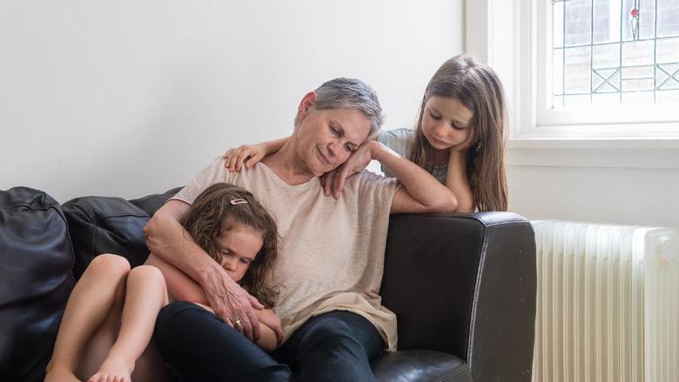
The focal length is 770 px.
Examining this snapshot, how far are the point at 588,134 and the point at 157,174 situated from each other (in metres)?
1.58

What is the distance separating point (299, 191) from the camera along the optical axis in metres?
1.93

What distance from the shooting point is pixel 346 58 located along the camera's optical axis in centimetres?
261

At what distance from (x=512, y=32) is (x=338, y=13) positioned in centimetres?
83

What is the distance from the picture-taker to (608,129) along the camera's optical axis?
279 cm

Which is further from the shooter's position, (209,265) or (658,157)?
(658,157)

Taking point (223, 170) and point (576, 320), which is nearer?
point (223, 170)

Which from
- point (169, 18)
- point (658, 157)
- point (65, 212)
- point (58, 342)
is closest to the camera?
point (58, 342)

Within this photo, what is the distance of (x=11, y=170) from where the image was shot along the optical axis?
5.98 feet

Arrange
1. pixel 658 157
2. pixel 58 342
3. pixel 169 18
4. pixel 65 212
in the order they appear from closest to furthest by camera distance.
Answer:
pixel 58 342 < pixel 65 212 < pixel 169 18 < pixel 658 157

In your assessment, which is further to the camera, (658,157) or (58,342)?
(658,157)

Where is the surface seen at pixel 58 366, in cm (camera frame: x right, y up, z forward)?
(-53, -33, 144)

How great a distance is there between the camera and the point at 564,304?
2473 millimetres

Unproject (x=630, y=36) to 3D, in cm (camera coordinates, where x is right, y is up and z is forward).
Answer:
(106, 56, 279)

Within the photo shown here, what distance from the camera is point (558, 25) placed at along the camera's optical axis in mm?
2980

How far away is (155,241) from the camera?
1.73m

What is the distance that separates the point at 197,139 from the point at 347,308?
29.4 inches

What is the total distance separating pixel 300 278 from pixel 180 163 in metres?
0.58

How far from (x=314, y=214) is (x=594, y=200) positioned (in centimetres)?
124

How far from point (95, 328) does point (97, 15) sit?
2.76ft

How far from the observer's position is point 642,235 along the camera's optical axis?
229 cm

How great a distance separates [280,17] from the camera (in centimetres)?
240

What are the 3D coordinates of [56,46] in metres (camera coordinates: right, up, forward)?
(-0.69, 0.35, 1.88)
